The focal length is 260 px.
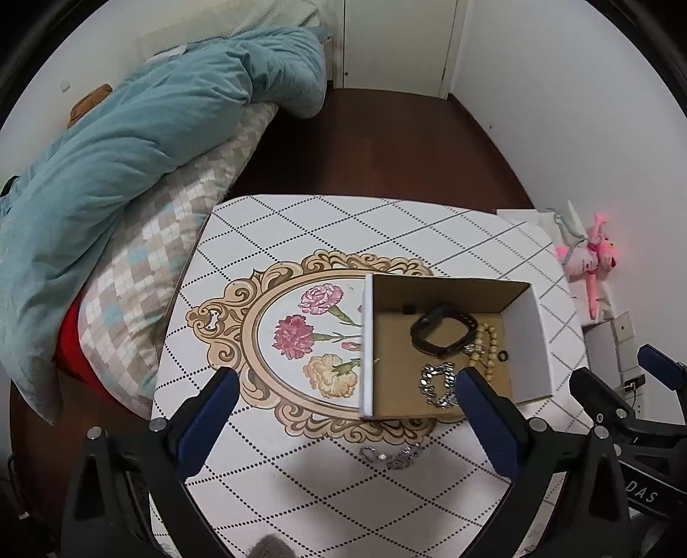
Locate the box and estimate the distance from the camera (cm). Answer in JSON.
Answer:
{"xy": [528, 344], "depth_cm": 22.2}

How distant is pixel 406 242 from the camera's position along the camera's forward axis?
0.33 metres

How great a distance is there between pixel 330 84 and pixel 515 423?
7.614ft

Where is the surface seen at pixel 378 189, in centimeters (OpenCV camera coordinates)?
(13.8, -42.6, 103.6)

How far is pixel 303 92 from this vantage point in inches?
25.92

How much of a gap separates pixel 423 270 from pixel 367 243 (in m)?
0.08

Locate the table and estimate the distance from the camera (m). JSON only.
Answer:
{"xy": [301, 223], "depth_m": 0.344}

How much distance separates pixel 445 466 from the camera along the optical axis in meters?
0.21

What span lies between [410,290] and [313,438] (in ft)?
0.56

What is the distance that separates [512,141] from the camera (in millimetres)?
999

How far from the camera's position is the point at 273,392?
243mm

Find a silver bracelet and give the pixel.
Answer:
(391, 461)

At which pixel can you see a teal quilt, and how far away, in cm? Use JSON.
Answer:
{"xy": [150, 142], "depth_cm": 25.8}

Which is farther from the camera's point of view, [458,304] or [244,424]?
[458,304]

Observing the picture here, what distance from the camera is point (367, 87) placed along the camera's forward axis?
64.59 inches

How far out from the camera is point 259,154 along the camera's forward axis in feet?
3.78

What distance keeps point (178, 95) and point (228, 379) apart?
1.491ft

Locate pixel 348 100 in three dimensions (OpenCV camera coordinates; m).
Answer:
(0.016, -1.366, 1.520)

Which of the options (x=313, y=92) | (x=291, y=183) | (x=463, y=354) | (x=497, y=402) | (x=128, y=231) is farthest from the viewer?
(x=291, y=183)

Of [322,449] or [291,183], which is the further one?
[291,183]

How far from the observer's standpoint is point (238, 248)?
323 mm
